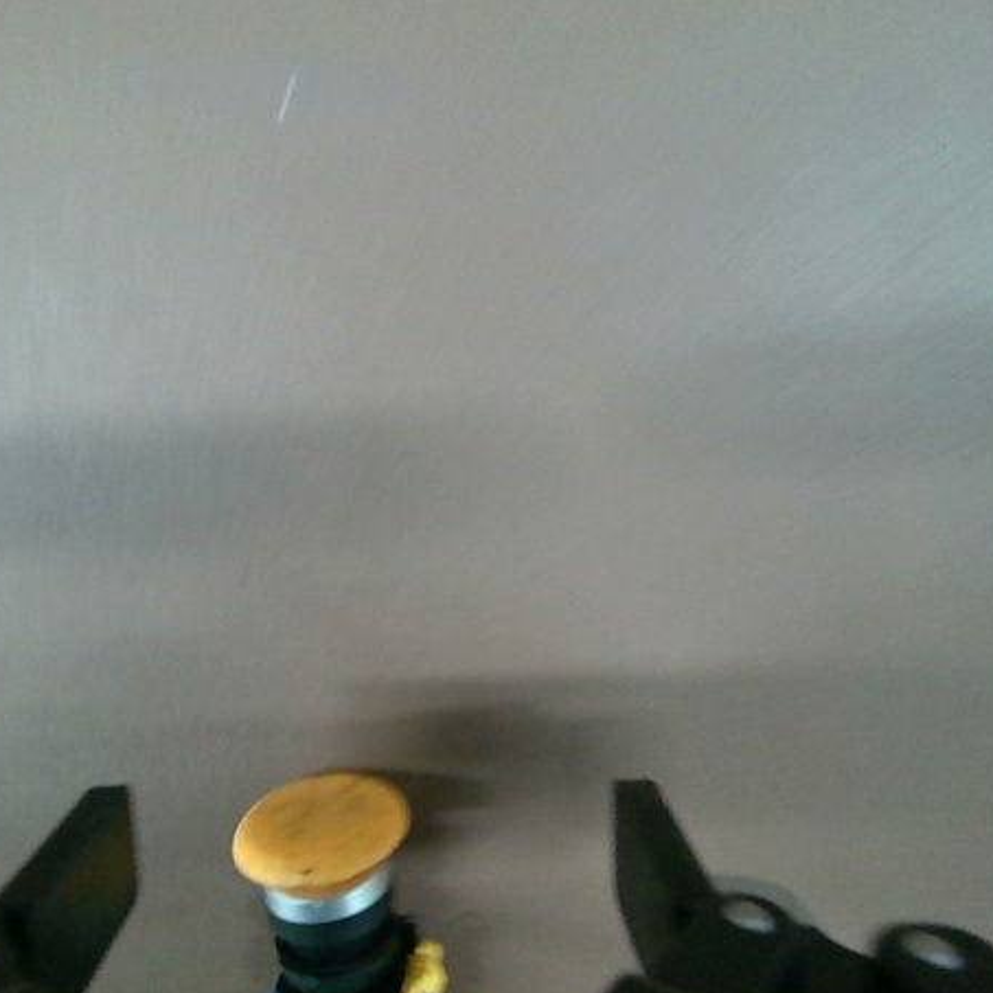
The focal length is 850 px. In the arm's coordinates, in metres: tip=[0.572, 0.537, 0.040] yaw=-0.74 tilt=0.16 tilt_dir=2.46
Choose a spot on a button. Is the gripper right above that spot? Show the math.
Button: at (321, 836)
Going straight down, the gripper lands at: (406, 726)
Gap right in the image ≈ -0.016 m
Gap up in the image ≈ -0.017 m
Image right, in the arm's axes = (cos(yaw), sin(yaw)) = (cos(-0.74), sin(-0.74)) = (0.738, -0.674)
Image up, in the arm's axes = (-sin(yaw), cos(yaw)) = (0.674, 0.738)
Move = gap right × image right + gap up × image up = -0.016 × (0.738, -0.674) + (-0.017) × (0.674, 0.738) = (-0.023, -0.002) m
Target = tip + move = (0.572, 0.537) + (-0.023, -0.002) = (0.549, 0.535) m
Distance to move = √((-0.023)² + (-0.002)²) = 0.023 m
Lined up (within 0.02 m)? 0.023 ≥ 0.02, so no
